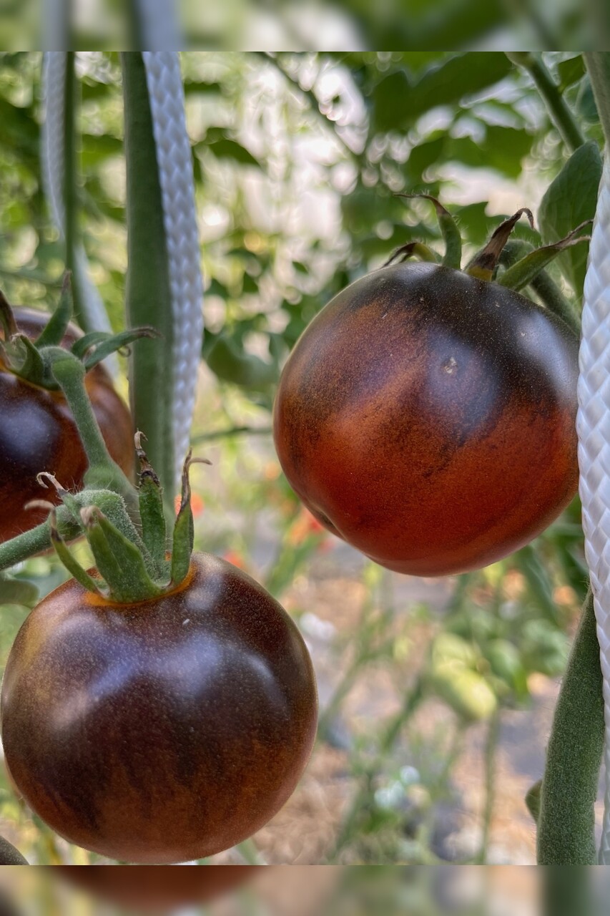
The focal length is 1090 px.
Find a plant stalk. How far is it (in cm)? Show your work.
Pixel: (146, 282)
Edges: (132, 51), (169, 517)
Apparent size = √((169 - 132)² + (517 - 51)²) = 467 px
True size ≈ 10.9 cm
Distance from the camera = focal length × true size / apparent size = 1090 × 10.9 / 467 = 25.4 cm
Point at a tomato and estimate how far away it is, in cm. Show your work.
Pixel: (430, 418)
Edges: (312, 323), (554, 517)
Apparent size = √((554 - 312)² + (517 - 323)²) = 310 px
True size ≈ 6.2 cm
Distance from the camera = focal length × true size / apparent size = 1090 × 6.2 / 310 = 21.8 cm
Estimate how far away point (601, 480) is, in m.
0.190
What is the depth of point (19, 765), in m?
0.202
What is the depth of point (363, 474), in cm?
21.9
